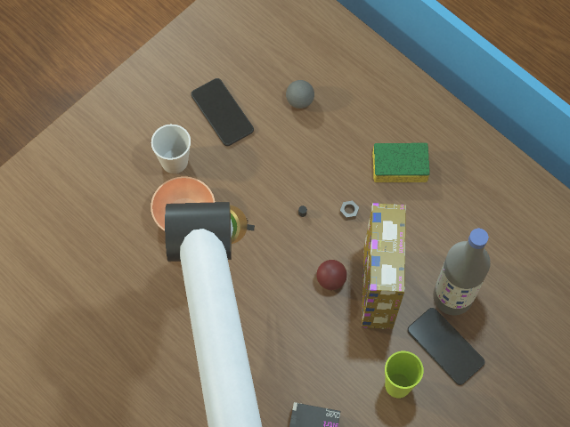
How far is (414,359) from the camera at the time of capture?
203.6 centimetres

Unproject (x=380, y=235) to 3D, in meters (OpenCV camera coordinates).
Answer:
(0.164, 0.037, 1.999)

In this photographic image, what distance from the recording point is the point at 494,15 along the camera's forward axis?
319.5cm

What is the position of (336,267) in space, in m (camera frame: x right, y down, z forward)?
(0.094, 0.099, 2.144)

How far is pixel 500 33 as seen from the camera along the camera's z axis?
10.412ft

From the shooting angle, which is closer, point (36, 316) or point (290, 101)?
point (36, 316)

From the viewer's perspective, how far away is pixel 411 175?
7.355 feet

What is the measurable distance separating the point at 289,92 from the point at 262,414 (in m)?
0.634

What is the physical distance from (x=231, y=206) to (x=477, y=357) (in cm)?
53.7

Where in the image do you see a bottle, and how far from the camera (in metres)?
(462,274), 1.987 metres

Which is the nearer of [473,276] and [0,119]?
[473,276]

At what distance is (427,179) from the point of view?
2258 mm

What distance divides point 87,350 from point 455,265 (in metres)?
0.688

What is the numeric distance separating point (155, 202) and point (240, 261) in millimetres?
198

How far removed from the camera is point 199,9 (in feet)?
7.943

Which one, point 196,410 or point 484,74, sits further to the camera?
point 484,74

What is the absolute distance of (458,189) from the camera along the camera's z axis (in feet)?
7.436

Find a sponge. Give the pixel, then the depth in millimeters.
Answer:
[401, 163], 2247 millimeters

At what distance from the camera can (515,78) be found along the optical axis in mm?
2255
